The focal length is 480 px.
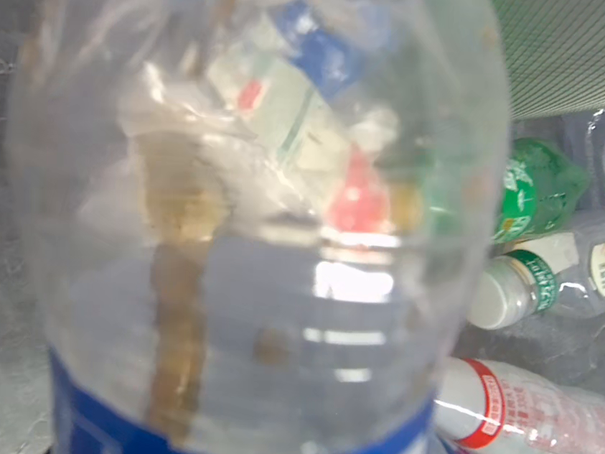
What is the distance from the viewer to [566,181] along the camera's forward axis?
346mm

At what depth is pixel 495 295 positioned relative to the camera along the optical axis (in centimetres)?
33.6

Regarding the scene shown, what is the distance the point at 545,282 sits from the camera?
35.0 cm

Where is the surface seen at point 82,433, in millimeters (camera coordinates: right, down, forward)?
(-26, 23, 56)

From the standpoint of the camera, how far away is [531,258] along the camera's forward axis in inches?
13.55

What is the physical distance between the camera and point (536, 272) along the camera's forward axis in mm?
346

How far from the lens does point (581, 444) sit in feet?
1.122

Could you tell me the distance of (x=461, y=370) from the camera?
0.986 feet

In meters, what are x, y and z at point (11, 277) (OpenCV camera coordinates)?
(-0.120, 0.020, 0.184)

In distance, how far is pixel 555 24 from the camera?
0.728ft

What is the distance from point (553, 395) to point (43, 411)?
291mm

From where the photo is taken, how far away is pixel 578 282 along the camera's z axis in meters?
0.359

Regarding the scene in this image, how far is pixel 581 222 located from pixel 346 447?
1.168 feet

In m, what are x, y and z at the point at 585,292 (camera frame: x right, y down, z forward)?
(0.179, 0.037, 0.362)
